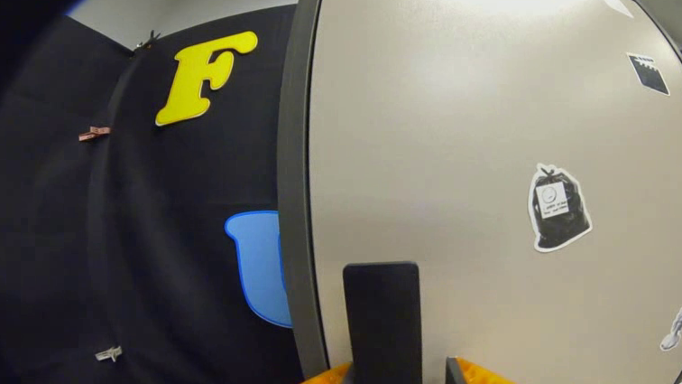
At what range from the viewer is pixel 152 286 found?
0.650 m

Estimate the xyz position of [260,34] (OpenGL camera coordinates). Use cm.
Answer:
(-26.6, 54.0, -74.3)

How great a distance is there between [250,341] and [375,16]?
77.1 centimetres

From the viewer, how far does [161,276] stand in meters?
0.656

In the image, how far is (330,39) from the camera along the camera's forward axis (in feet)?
0.534

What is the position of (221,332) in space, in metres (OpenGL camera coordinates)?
(-0.330, -0.387, -0.641)

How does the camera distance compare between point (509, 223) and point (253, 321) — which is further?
point (253, 321)

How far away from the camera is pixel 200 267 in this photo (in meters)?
0.667

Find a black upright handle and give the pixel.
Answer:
[383,333]

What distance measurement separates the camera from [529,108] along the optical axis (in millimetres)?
136

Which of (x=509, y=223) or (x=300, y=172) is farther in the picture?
(x=300, y=172)

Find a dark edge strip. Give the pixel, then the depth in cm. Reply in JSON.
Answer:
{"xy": [293, 171], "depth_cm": 15.9}

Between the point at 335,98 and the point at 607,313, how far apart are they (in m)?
0.229

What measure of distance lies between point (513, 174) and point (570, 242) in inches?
2.20

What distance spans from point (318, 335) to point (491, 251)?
108 mm

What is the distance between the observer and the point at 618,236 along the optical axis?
119 mm

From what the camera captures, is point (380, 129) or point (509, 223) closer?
point (509, 223)

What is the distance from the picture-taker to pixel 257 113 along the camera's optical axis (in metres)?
0.709

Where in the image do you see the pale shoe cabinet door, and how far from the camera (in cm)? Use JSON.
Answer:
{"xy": [485, 107], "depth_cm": 14.1}

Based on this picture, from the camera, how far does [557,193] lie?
129mm
